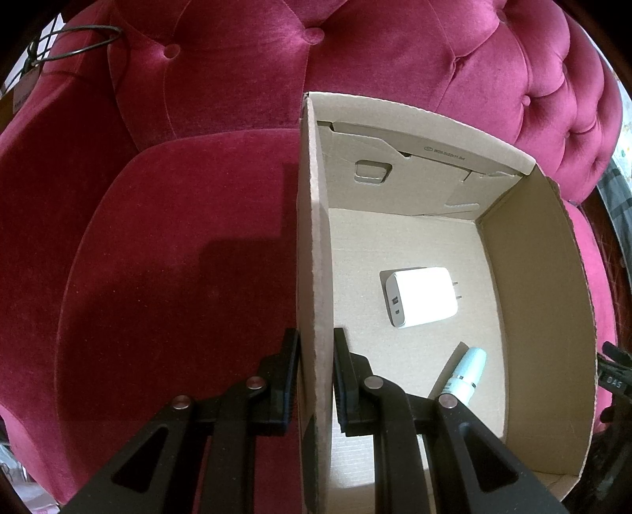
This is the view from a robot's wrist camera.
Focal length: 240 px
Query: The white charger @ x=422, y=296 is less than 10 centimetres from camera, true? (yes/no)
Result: no
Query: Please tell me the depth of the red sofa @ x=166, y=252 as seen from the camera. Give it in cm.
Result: 19.9
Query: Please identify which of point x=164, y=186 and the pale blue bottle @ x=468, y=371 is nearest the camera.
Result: pale blue bottle @ x=468, y=371
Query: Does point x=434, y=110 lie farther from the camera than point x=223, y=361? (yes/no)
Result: yes
